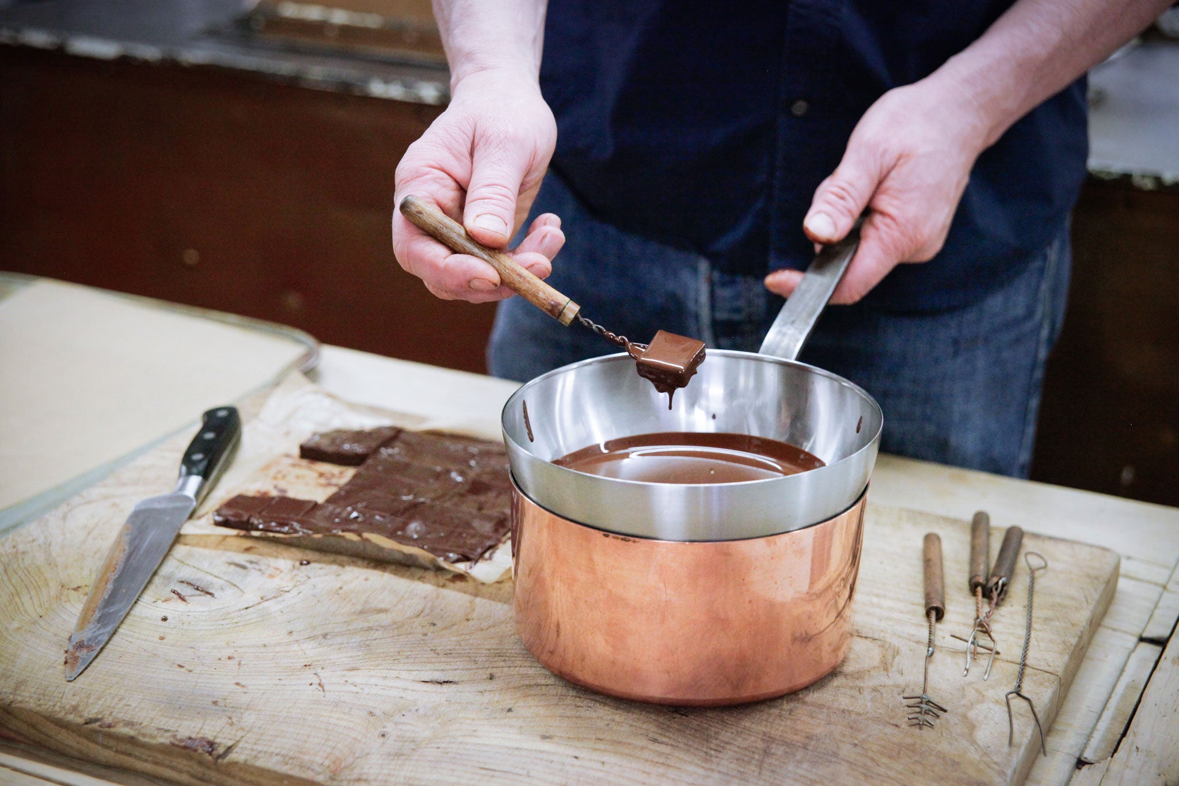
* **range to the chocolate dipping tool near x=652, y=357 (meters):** 0.82
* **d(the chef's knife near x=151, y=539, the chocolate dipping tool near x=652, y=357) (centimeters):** 31
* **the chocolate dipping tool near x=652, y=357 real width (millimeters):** 12
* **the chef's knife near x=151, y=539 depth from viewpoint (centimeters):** 91
